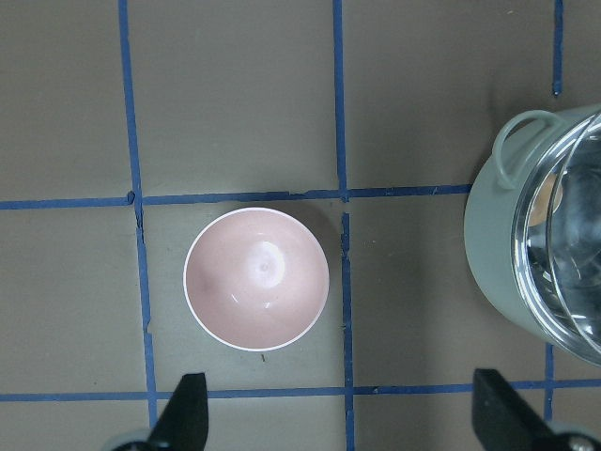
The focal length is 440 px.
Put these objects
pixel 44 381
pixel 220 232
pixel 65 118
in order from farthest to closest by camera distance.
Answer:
1. pixel 44 381
2. pixel 65 118
3. pixel 220 232

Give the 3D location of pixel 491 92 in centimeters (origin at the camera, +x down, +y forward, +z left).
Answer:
(-15.1, 48.8, -21.1)

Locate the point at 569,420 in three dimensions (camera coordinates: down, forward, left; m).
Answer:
(0.234, 0.525, -0.323)

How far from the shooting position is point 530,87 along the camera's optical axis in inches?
19.17

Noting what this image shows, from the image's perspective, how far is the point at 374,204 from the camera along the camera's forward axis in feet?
1.649

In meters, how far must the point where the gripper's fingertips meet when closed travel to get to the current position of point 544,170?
0.302

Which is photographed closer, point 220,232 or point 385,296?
point 220,232

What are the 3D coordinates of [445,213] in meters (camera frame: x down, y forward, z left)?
(-0.016, 0.502, -0.164)

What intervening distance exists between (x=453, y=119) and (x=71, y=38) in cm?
43.9

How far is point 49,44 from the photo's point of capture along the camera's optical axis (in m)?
0.489

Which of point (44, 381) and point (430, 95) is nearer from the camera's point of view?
point (430, 95)

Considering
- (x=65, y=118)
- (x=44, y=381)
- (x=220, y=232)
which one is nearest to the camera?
(x=220, y=232)

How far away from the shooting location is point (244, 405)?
1.737 feet

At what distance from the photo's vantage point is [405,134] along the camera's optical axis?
0.494 m

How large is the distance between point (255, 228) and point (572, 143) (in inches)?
12.29

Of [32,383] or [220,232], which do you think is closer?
[220,232]

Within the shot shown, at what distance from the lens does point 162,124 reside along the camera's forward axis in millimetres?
497

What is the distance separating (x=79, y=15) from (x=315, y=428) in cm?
55.3

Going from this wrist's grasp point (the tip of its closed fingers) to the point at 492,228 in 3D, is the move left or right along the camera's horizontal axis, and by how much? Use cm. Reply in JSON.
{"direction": "right", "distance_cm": 16.6}

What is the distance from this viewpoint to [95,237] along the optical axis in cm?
51.1

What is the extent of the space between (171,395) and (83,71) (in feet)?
1.286

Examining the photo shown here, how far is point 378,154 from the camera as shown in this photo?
1.630 ft

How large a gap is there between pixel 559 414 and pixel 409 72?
44.4 cm

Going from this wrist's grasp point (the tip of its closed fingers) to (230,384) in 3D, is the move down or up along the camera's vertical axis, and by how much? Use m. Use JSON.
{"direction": "down", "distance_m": 0.133}

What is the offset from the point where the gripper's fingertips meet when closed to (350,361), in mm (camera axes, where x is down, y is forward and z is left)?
(103, 361, -45)

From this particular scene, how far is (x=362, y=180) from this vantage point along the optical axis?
500 millimetres

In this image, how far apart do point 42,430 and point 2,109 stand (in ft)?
1.279
